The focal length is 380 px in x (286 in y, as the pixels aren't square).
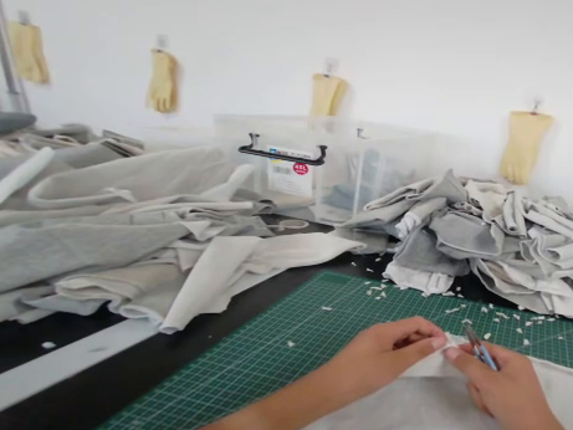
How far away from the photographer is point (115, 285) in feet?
2.042

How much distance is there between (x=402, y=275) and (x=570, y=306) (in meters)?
0.295

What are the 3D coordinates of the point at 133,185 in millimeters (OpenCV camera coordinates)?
(-236, -69, 854)

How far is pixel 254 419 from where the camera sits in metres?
0.340

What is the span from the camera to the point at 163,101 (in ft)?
7.007

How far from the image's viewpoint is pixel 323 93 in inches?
57.76

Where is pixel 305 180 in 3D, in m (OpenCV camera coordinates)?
(0.046, -0.104, 0.922)

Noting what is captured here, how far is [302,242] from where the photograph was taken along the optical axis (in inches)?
30.24

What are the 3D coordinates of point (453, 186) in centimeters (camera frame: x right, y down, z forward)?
(31.1, -7.9, 70.9)

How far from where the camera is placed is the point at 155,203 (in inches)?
30.64

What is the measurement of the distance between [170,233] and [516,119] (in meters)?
1.048

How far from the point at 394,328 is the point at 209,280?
303mm

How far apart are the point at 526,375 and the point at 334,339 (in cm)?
25.6

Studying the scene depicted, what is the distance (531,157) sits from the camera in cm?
106.1

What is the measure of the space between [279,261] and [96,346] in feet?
0.881

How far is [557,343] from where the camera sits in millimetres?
439

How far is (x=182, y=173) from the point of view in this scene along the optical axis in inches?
35.73
